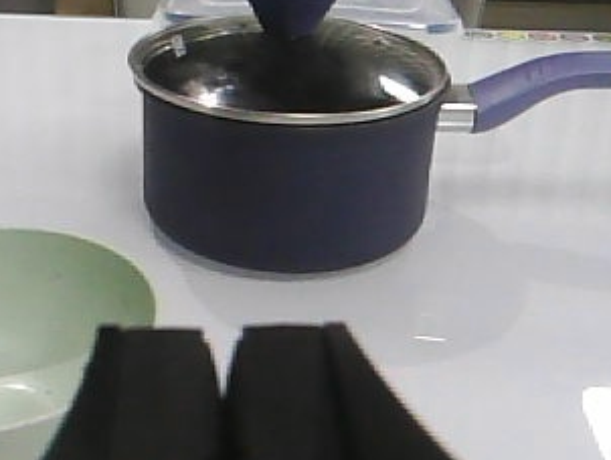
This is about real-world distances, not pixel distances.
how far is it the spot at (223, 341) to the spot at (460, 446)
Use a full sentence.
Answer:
The spot at (460, 446) lies at a distance from the spot at (223, 341) of about 11.3 centimetres.
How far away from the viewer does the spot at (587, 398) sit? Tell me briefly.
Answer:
The depth of the spot at (587, 398) is 45.1 centimetres.
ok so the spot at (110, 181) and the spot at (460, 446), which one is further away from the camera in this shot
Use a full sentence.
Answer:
Of the pair the spot at (110, 181) and the spot at (460, 446), the one farther out is the spot at (110, 181).
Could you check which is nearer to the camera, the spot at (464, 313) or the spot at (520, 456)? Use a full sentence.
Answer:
From the camera's viewpoint, the closer of the spot at (464, 313) and the spot at (520, 456) is the spot at (520, 456).
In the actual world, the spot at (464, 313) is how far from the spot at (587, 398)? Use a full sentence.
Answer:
The distance from the spot at (464, 313) to the spot at (587, 398) is 7.3 centimetres.
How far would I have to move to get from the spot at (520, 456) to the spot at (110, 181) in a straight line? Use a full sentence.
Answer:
The segment joining the spot at (520, 456) and the spot at (110, 181) has a length of 30.2 centimetres.
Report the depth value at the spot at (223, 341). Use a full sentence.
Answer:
As far as I can tell, the spot at (223, 341) is 46.2 centimetres from the camera.
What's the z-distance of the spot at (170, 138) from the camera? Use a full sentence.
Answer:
The distance between the lens and the spot at (170, 138) is 49.8 centimetres.
